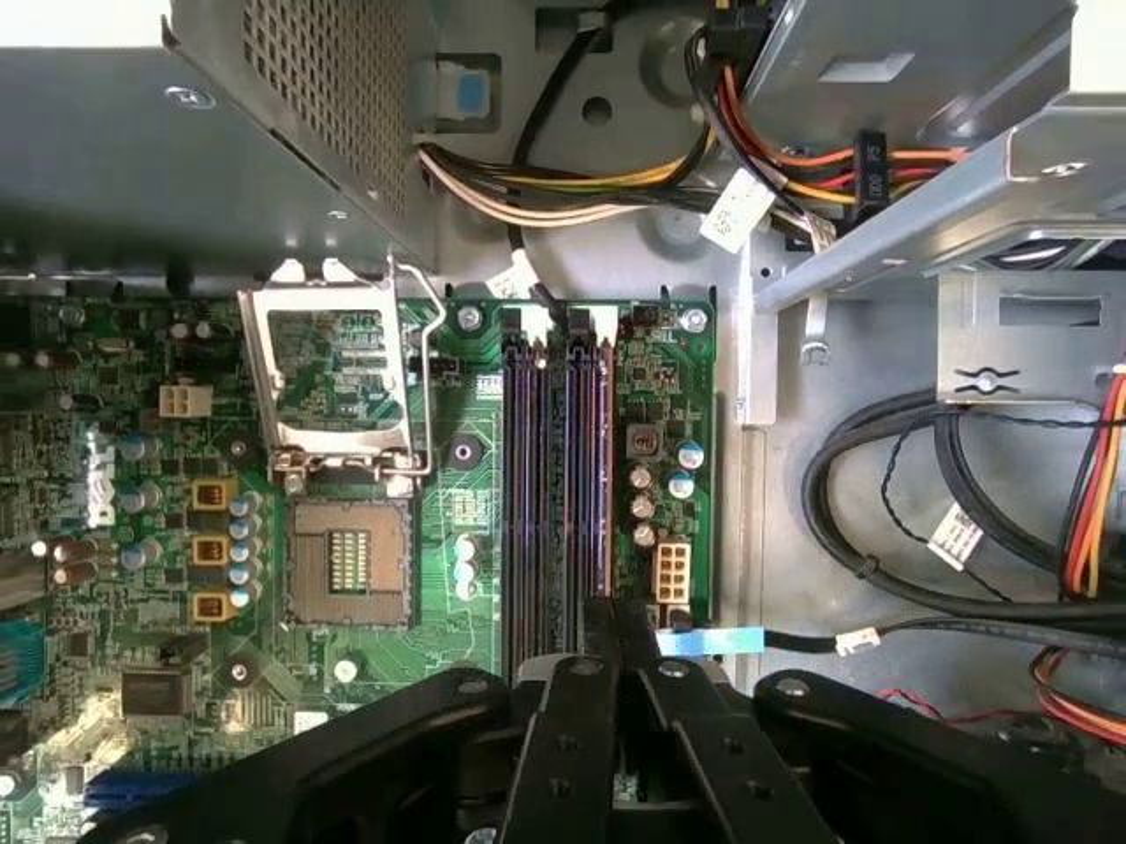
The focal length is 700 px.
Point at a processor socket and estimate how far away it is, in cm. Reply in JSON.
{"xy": [345, 561], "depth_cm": 22.9}
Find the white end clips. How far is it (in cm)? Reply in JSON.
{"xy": [533, 322], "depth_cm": 20.9}
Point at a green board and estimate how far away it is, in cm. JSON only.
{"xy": [104, 526], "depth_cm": 23.1}
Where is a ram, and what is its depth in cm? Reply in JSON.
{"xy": [607, 510], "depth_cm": 21.6}
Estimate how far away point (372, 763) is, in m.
0.091
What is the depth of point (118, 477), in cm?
23.0
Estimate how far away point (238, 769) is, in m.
0.086
